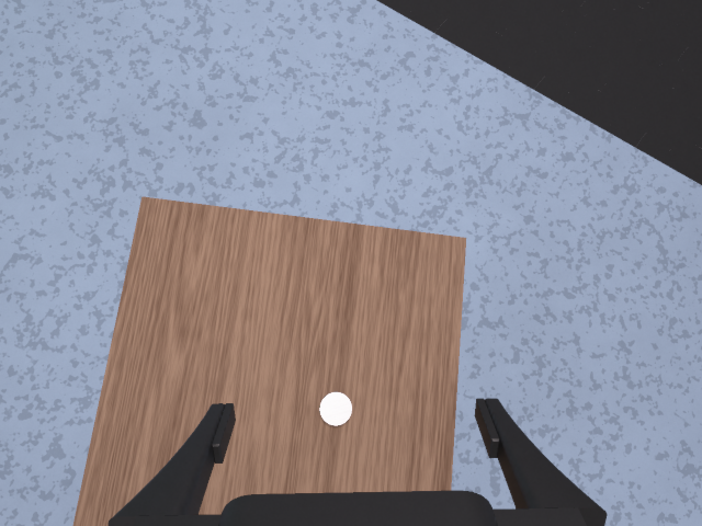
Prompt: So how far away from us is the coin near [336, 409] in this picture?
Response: 12.1 inches.

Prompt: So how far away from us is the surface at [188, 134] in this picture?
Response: 13.4 inches.

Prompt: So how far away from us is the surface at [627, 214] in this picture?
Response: 13.9 inches.

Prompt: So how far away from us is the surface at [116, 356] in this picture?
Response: 12.0 inches.

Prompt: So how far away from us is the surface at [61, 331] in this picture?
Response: 12.1 inches.

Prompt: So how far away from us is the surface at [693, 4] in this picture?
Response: 50.5 inches.

